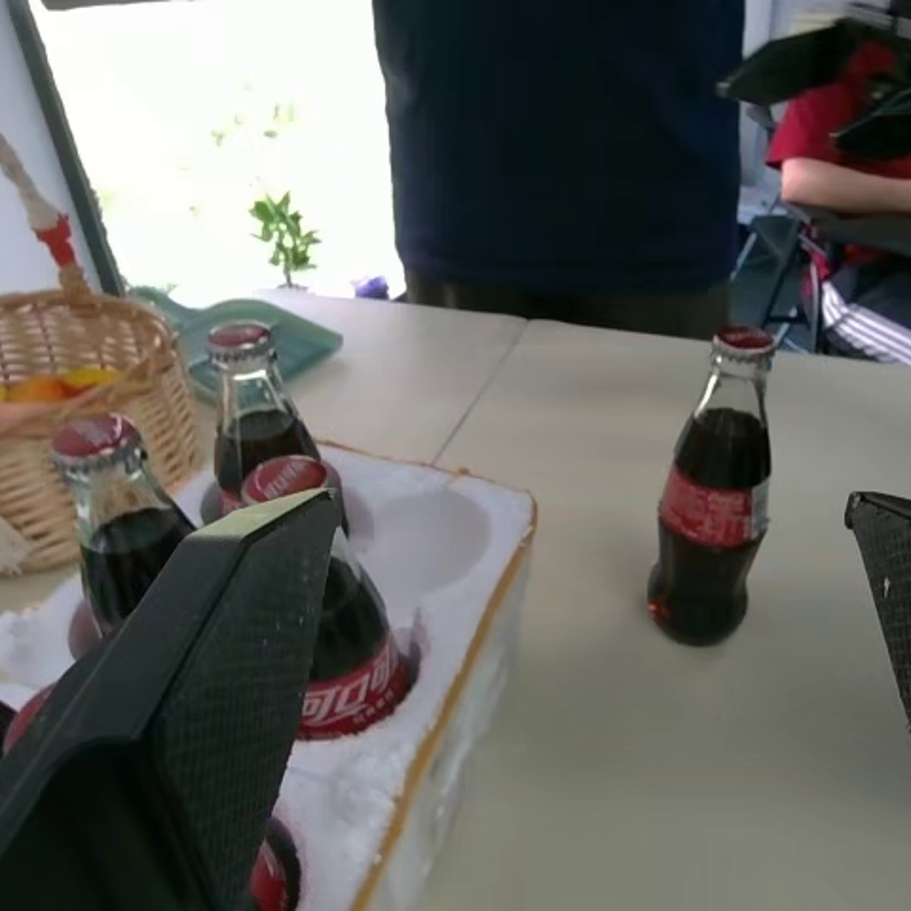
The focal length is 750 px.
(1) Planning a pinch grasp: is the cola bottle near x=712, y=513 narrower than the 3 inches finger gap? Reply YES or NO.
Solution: YES
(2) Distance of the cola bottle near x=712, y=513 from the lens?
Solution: 14.1 inches
